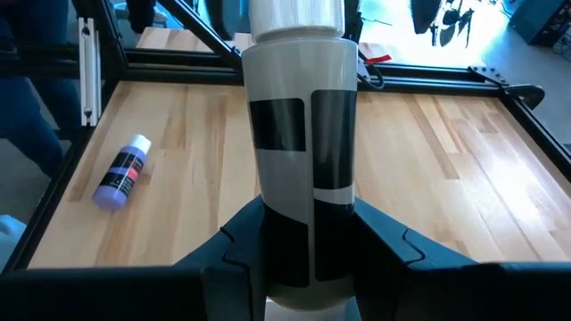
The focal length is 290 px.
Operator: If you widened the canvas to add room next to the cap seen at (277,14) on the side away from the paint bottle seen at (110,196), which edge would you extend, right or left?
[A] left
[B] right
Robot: B
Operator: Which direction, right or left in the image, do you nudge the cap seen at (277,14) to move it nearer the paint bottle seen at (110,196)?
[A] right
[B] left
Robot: B
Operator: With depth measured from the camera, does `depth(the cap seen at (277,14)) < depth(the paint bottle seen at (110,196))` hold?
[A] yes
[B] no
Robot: A
